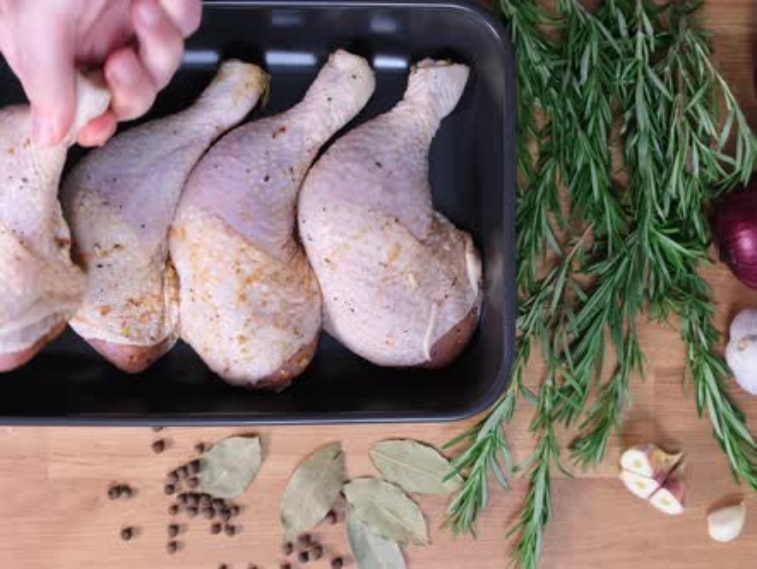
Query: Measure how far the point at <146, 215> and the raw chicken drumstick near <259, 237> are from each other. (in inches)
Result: 2.1
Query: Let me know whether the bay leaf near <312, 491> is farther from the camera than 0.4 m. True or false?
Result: True
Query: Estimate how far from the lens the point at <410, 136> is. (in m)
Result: 0.670
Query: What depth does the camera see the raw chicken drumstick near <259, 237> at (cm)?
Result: 65.3
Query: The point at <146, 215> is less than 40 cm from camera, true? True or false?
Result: False
